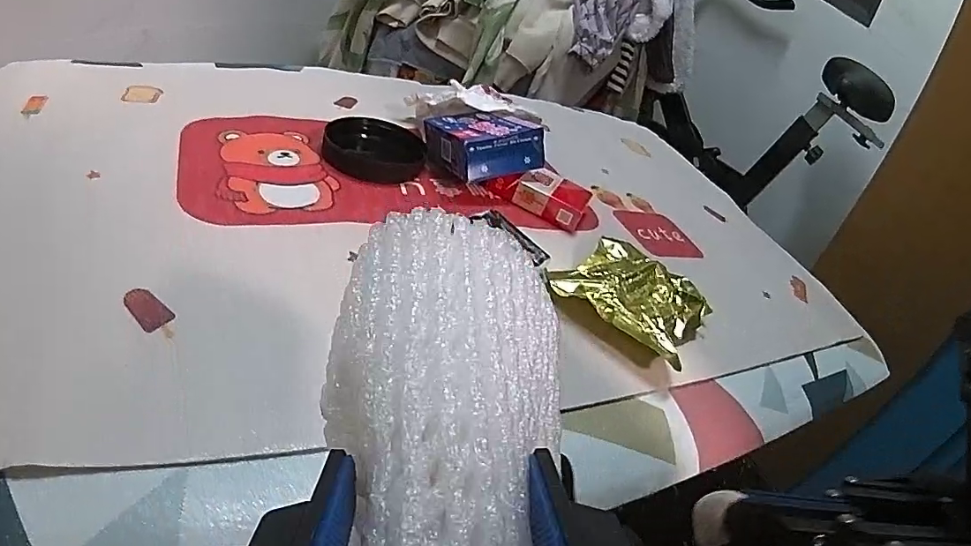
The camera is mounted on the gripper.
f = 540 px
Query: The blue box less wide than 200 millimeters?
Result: yep
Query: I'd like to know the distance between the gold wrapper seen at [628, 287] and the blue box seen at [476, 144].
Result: 168 millimeters
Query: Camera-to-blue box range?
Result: 428 millimeters
